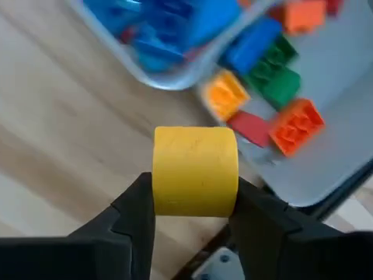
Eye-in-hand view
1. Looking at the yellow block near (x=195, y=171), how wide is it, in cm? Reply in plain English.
My estimate is 3.0 centimeters.
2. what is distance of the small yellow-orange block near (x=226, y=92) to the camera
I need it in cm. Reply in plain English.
Approximately 20.0 centimeters.
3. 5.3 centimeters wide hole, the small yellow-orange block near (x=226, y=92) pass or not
yes
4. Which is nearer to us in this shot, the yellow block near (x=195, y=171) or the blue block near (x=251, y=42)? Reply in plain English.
Going with the yellow block.
